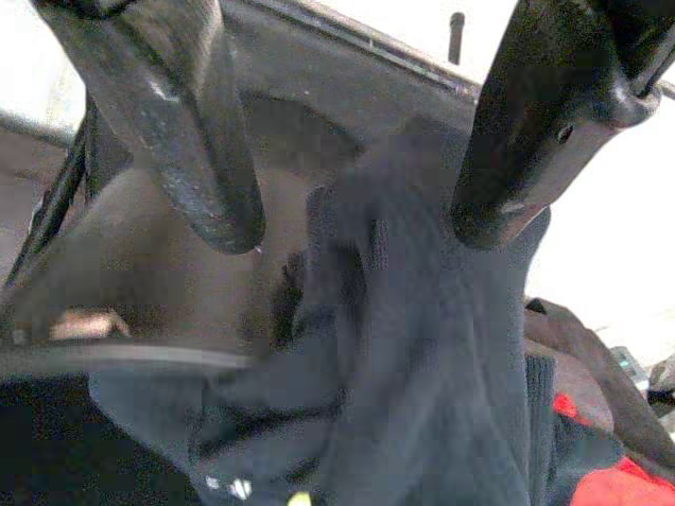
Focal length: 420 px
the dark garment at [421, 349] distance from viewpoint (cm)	11.3
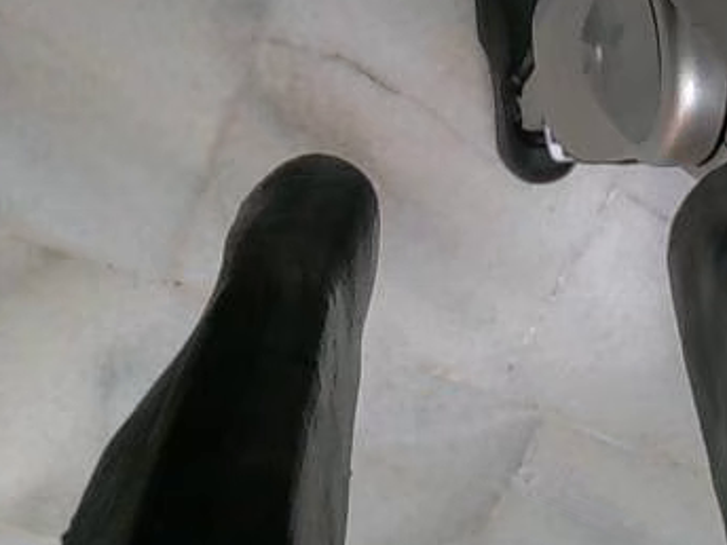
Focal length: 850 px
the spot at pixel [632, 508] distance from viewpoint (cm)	69.8
